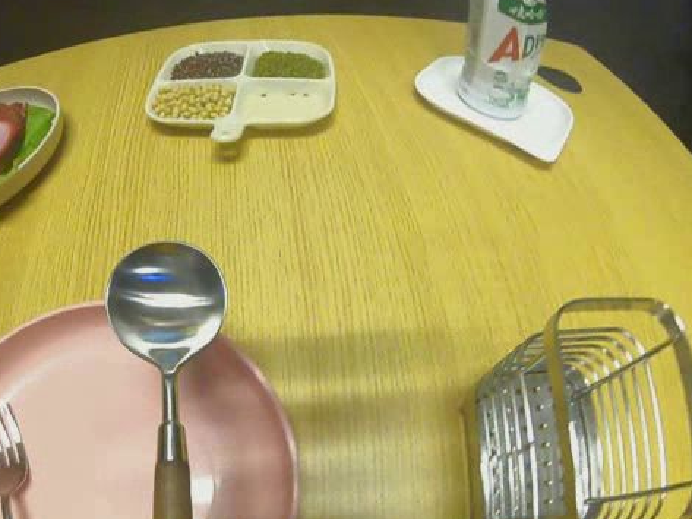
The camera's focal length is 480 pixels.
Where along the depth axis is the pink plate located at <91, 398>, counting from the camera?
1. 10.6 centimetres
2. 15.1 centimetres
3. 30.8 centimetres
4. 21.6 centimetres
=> 4
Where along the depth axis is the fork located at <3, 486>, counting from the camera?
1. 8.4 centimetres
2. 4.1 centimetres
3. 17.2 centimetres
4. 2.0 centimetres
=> 3
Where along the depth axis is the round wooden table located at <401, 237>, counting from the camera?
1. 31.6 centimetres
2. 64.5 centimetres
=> 1
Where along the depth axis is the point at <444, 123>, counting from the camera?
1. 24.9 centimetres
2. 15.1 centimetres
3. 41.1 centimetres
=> 3
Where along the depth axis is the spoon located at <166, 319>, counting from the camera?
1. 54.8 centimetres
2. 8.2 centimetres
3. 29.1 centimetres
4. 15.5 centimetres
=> 4
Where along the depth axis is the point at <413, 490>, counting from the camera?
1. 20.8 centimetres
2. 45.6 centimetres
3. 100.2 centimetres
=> 1
